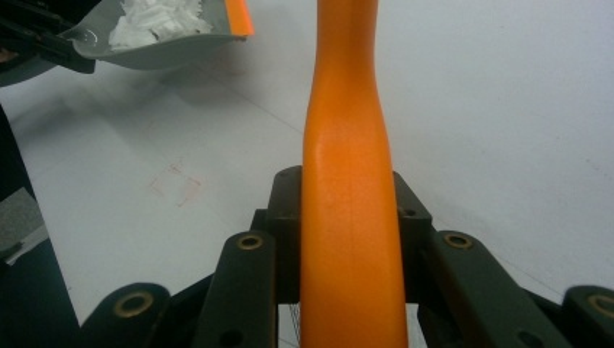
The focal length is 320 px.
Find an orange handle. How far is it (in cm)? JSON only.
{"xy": [352, 297], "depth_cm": 6.6}
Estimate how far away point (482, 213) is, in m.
0.185
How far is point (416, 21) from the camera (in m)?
0.312
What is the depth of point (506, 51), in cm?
26.1
